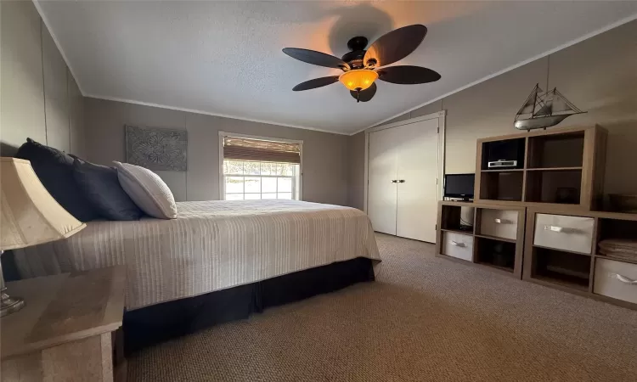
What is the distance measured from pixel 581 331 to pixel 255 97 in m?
3.81

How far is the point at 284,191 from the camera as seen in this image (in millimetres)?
4535

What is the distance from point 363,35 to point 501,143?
191 cm

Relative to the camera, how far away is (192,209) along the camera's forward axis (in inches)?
83.4

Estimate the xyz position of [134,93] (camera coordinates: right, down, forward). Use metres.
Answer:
(-2.29, -1.21, 3.03)

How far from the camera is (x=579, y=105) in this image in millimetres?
2516

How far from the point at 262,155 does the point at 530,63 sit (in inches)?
149

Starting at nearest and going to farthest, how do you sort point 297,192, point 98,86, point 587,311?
point 587,311 → point 98,86 → point 297,192

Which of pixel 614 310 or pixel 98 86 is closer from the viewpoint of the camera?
pixel 614 310

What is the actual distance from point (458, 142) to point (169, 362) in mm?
3861

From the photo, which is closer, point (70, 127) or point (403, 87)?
point (70, 127)

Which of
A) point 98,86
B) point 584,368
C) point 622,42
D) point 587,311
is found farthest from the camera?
point 98,86

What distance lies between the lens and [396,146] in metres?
4.29

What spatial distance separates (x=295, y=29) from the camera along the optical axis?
211cm

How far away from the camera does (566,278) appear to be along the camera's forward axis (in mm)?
2393

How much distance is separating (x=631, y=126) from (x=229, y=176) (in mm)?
4642

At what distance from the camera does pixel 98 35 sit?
2008mm

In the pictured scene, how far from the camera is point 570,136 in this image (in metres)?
2.40

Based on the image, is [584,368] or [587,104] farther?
[587,104]

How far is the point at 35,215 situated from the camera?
26.6 inches

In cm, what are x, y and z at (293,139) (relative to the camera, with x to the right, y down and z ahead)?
(-46, -95, 451)

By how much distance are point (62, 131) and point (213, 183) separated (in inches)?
71.0

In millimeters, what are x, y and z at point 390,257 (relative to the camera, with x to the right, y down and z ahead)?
(910, 846, 3090)
